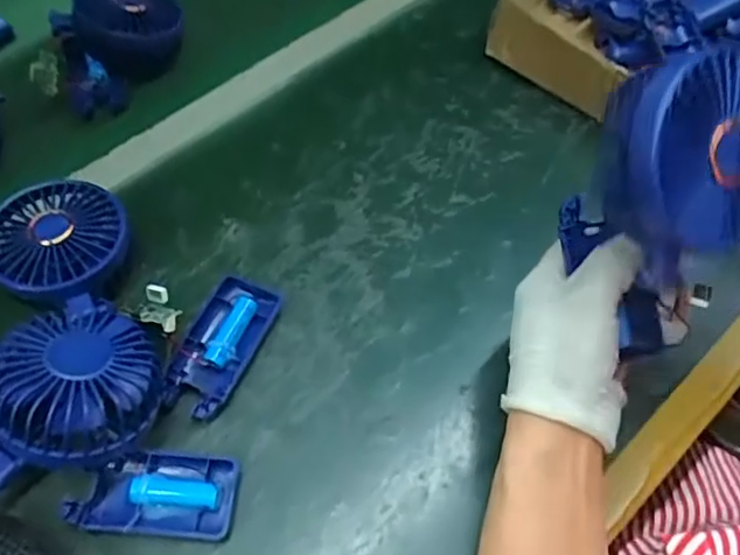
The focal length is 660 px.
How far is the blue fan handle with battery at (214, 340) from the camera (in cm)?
42.4
